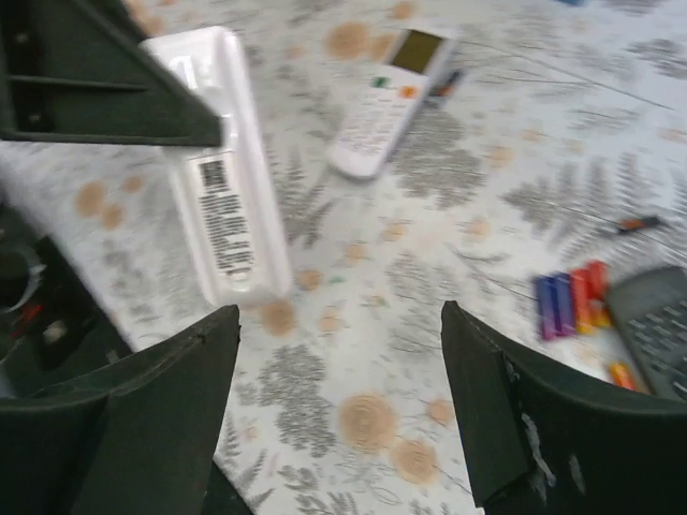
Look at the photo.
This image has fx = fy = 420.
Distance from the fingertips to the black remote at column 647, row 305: 20.3 cm.
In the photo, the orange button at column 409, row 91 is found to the right of the gripper.
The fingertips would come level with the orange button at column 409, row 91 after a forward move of 22.8 cm.
